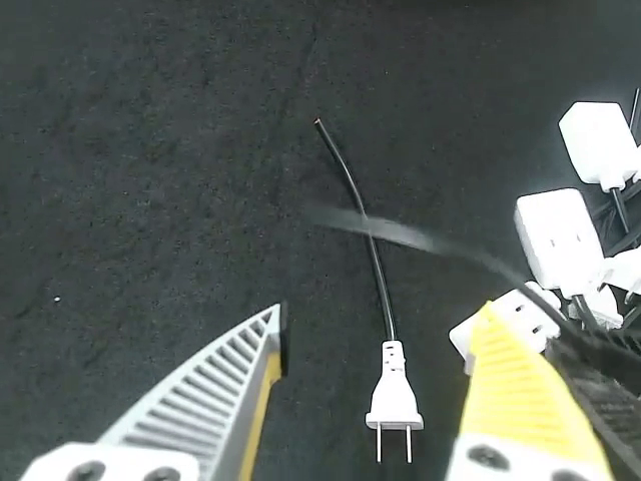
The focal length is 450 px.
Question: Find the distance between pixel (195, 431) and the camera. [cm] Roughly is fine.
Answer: 8 cm.

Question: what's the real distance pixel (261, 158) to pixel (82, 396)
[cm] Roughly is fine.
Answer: 15 cm.

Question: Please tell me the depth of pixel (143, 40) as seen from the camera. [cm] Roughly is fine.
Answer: 28 cm.

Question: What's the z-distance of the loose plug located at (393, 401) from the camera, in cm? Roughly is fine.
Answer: 20 cm.

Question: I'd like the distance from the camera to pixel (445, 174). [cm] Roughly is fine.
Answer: 26 cm.

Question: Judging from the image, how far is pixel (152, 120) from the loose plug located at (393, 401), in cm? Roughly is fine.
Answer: 19 cm.

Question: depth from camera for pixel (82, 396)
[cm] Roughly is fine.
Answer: 20 cm.

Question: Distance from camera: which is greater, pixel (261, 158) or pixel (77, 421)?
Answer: Pixel (261, 158).

